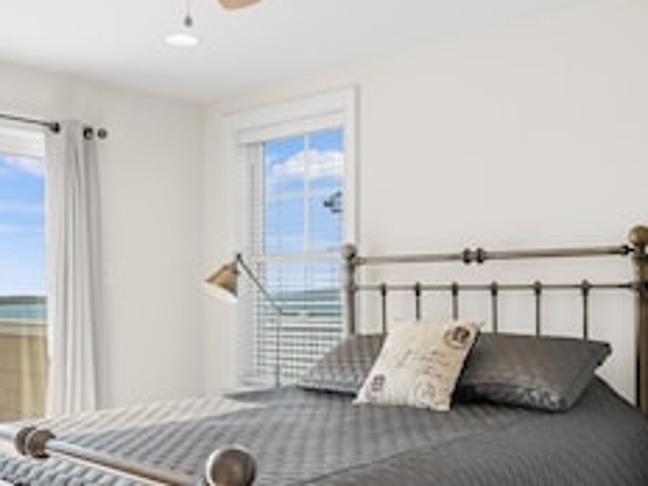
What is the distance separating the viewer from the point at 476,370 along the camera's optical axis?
9.60 feet

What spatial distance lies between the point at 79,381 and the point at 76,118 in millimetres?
1530

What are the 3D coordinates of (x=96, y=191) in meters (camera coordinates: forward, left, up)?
(4.46, 1.33, 0.28)

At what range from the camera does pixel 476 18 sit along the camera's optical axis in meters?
3.59

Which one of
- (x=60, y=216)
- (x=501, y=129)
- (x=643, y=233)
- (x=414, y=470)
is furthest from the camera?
(x=60, y=216)

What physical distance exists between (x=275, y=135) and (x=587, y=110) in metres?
2.02

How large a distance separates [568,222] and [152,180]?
2.67 metres

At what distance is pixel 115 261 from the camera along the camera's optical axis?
4.65 metres

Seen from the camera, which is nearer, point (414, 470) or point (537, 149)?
point (414, 470)

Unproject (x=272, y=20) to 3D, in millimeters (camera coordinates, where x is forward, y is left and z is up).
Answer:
(3605, 239, 1008)

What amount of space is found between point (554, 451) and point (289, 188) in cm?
273

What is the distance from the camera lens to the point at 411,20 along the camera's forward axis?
363 cm

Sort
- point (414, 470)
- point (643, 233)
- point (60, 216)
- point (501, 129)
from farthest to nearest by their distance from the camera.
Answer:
1. point (60, 216)
2. point (501, 129)
3. point (643, 233)
4. point (414, 470)

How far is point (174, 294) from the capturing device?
496cm

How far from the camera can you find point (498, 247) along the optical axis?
361 centimetres

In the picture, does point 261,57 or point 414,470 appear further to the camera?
point 261,57

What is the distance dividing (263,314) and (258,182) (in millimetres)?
846

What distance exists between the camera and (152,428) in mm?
2386

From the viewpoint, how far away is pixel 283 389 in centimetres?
347

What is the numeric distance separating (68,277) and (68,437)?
215 cm

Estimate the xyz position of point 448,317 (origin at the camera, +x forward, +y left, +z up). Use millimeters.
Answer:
(3769, -624, -385)

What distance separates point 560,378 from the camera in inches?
109

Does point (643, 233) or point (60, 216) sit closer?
point (643, 233)
